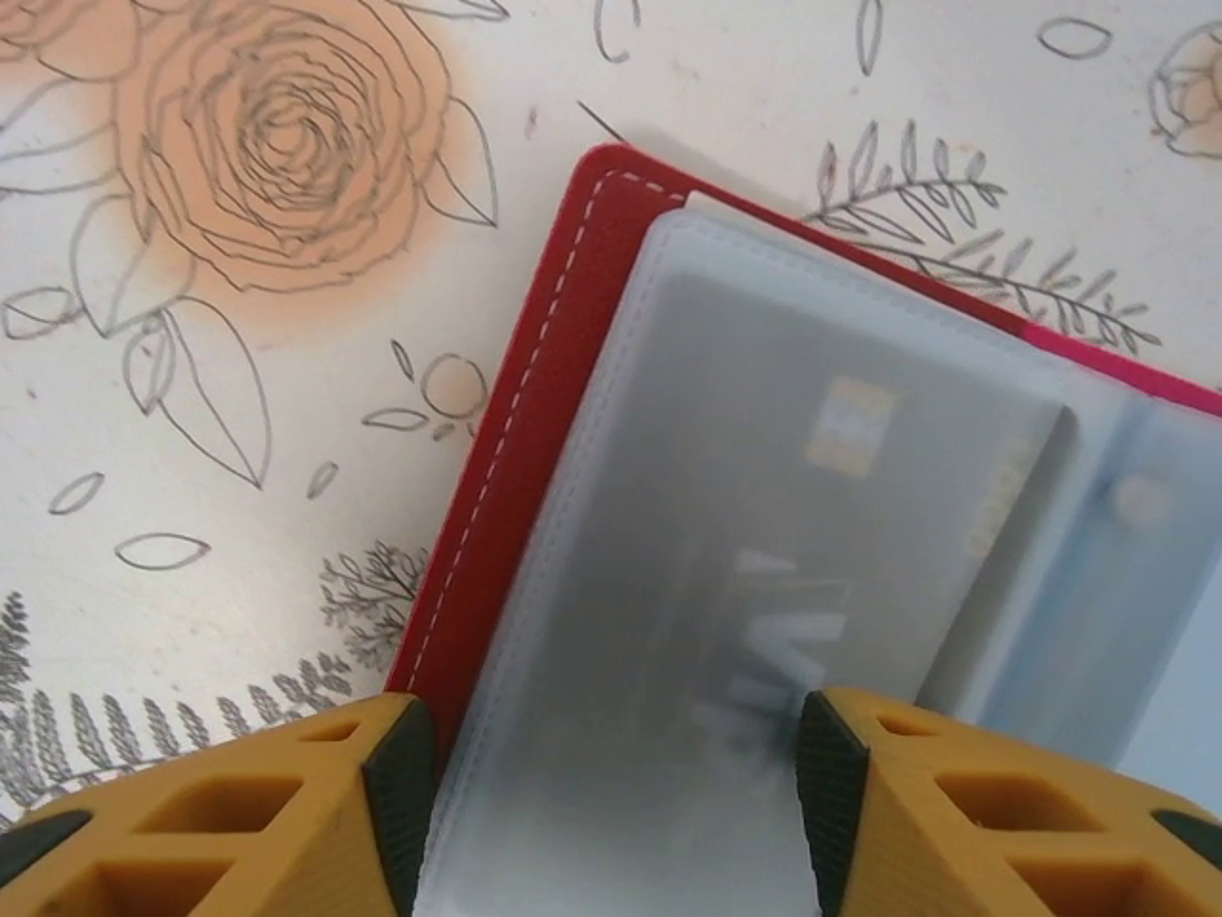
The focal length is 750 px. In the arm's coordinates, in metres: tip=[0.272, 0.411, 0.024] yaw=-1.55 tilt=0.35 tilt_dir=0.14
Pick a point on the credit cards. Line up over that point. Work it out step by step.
Credit cards: at (860, 480)
Where the gripper would land: (619, 714)
Gap right in the picture ~ 0.030 m
Gap up in the picture ~ 0.030 m
Picture right, in the arm's axes = (cos(yaw), sin(yaw)) = (cos(-1.55), sin(-1.55)) = (0.021, -1.000)
Picture up, in the arm's axes = (-sin(yaw), cos(yaw)) = (1.000, 0.021)
Move = gap right * picture right + gap up * picture up = 0.030 * (0.021, -1.000) + 0.030 * (1.000, 0.021) = (0.031, -0.029) m
Target = tip + move = (0.272, 0.411) + (0.031, -0.029) = (0.303, 0.382) m
Length of the move = sqrt(0.031**2 + (-0.029)**2) = 0.042 m
Already lined up (within 0.02 m)? 0.042 >= 0.02, so no
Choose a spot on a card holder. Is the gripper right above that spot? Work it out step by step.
Card holder: at (505, 440)
Where the gripper would land: (619, 714)
Gap right in the picture ~ -0.014 m
Gap up in the picture ~ 0.036 m
Picture right, in the arm's axes = (cos(yaw), sin(yaw)) = (cos(-1.55), sin(-1.55)) = (0.021, -1.000)
Picture up, in the arm's axes = (-sin(yaw), cos(yaw)) = (1.000, 0.021)
Move = gap right * picture right + gap up * picture up = -0.014 * (0.021, -1.000) + 0.036 * (1.000, 0.021) = (0.036, 0.015) m
Target = tip + move = (0.272, 0.411) + (0.036, 0.015) = (0.308, 0.426) m
Length of the move = sqrt(0.036**2 + 0.015**2) = 0.039 m
Lined up (within 0.02 m)? 0.039 >= 0.02, so no
